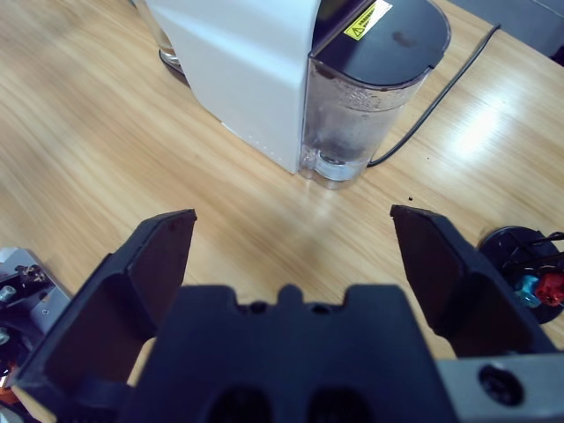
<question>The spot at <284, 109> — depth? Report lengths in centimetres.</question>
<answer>I'd estimate 22.9 cm.</answer>
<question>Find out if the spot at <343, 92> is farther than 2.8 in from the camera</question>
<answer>Yes</answer>
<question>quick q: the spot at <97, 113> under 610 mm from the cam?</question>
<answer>Yes</answer>
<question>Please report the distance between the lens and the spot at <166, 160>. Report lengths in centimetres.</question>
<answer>That's 33.3 cm.</answer>
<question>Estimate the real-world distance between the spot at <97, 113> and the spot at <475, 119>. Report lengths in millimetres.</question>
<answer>Around 517 mm, point to point.</answer>
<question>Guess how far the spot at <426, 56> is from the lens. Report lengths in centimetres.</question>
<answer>I'd say 17.2 cm.</answer>
